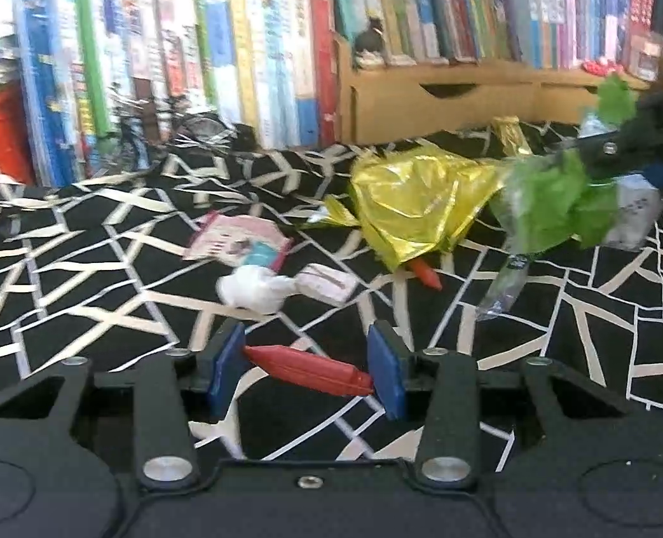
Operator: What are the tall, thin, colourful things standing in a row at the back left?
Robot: Books
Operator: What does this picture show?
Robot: A black gripper holds a small red object above a patterned cloth scattered with wrappers and other small items, with rows of books behind.
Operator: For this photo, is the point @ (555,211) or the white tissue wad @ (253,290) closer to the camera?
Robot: the point @ (555,211)
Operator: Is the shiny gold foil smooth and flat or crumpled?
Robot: The gold foil is crumpled.
